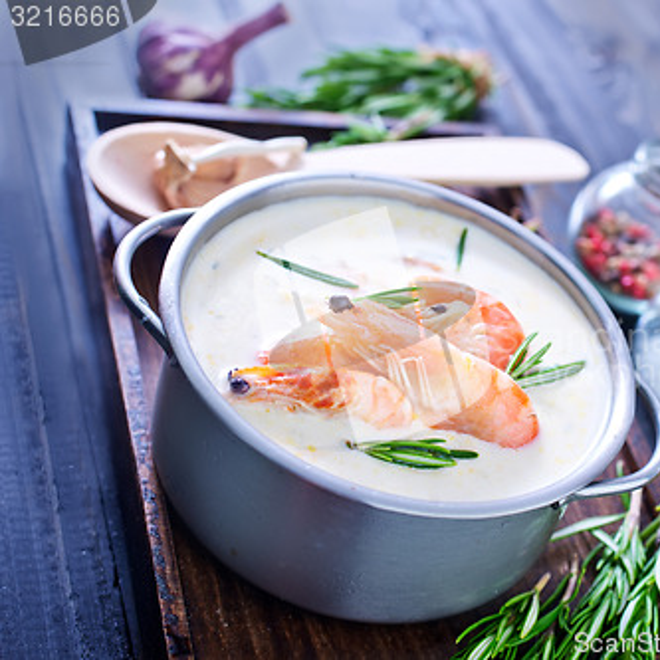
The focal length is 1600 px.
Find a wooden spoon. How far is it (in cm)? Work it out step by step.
Position in the image: (407, 157)
Edge pixels: (86, 165), (585, 161)
Size in pixels = sqrt((585 - 86)**2 + (165 - 161)**2) = 499 px
Real size ~ 20.6 cm
Distance from the camera = focal length * real size / size in pixels = 1600 * 20.6 / 499 = 66.1 cm
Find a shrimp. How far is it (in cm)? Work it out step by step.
Position in the image: (433, 373)
Edge pixels: (326, 314), (536, 435)
Size in pixels = sqrt((536 - 326)**2 + (435 - 314)**2) = 242 px
Real size ~ 7.9 cm
Distance from the camera = focal length * real size / size in pixels = 1600 * 7.9 / 242 = 52.2 cm
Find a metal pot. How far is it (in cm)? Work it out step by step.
Position in the image: (335, 512)
Edge pixels: (117, 286), (546, 536)
Size in pixels = sqrt((546 - 117)**2 + (536 - 286)**2) = 497 px
Real size ~ 15.7 cm
Distance from the camera = focal length * real size / size in pixels = 1600 * 15.7 / 497 = 50.5 cm
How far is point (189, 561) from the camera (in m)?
0.533
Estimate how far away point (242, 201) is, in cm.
55.4
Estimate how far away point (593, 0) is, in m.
0.909
